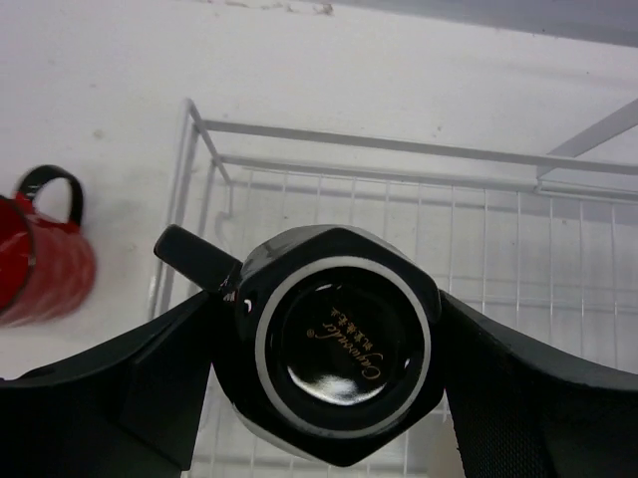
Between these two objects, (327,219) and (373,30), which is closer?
(327,219)

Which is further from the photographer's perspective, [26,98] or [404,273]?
[26,98]

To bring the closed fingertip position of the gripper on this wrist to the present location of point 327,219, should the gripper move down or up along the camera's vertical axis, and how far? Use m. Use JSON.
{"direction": "up", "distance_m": 0.039}

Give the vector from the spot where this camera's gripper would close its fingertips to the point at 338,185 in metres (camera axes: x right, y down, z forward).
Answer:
(0.011, -0.068, 0.184)

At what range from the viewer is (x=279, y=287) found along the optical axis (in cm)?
11.3

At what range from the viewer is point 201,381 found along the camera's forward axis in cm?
12.7

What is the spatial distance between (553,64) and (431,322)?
1.202ft

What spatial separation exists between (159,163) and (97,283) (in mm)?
107

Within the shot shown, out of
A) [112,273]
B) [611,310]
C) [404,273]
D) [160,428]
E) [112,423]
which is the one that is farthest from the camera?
[611,310]

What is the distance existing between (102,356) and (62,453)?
25 mm

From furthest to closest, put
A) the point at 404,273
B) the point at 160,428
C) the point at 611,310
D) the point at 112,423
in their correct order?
the point at 611,310 > the point at 404,273 > the point at 160,428 > the point at 112,423

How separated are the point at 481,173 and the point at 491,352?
0.28 metres

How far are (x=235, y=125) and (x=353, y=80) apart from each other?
6.49 inches

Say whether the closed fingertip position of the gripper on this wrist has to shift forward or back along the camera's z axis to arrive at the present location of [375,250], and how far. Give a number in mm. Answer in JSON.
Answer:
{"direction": "back", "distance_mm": 30}

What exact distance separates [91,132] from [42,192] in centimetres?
6.2

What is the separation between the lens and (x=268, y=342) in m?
0.11

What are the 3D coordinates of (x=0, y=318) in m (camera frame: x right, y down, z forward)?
(-0.187, 0.042, 0.222)

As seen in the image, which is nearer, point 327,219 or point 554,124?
point 327,219

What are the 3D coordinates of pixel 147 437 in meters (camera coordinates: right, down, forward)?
(-0.041, 0.044, 0.089)

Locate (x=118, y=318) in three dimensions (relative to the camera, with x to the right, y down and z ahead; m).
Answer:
(-0.162, 0.057, 0.302)

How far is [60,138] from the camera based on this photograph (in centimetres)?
32.0

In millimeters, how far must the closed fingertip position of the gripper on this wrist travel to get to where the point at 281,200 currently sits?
190

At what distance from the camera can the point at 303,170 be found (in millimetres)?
333

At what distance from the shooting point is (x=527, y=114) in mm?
358

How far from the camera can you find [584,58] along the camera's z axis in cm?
37.2

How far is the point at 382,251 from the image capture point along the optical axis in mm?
119

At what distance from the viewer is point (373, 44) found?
1.172ft
